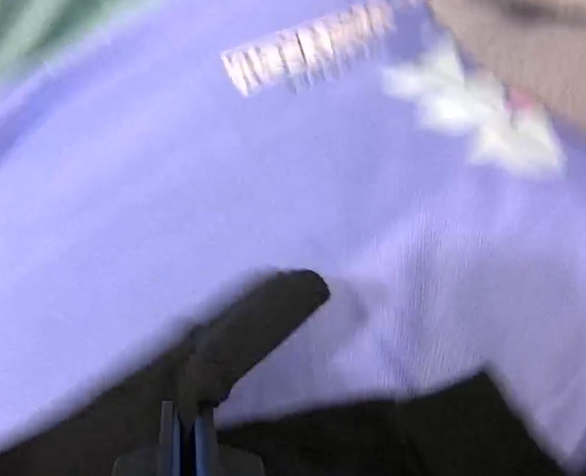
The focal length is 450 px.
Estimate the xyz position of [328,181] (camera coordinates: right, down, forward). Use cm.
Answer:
(2.3, -3.5, 28.1)

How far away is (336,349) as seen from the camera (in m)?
0.207

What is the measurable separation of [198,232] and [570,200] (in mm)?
233

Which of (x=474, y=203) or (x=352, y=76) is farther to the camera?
(x=352, y=76)

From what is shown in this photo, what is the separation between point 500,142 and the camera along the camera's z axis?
277mm

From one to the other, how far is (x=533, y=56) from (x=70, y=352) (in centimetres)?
38.6

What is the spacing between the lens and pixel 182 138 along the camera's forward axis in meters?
0.341

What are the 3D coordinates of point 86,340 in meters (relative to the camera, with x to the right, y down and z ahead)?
(-0.122, 0.060, 0.243)

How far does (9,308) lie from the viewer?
0.276 metres

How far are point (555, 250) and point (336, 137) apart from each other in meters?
0.163

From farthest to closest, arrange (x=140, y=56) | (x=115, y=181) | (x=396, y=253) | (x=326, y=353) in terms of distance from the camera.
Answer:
1. (x=140, y=56)
2. (x=115, y=181)
3. (x=396, y=253)
4. (x=326, y=353)

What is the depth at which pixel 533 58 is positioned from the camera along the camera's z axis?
0.940 feet

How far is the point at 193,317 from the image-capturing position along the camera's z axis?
0.236 metres

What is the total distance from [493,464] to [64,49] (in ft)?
1.914

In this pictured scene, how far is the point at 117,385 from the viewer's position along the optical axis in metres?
0.214

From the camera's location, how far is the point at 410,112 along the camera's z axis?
31.4 cm

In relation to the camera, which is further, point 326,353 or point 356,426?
point 326,353
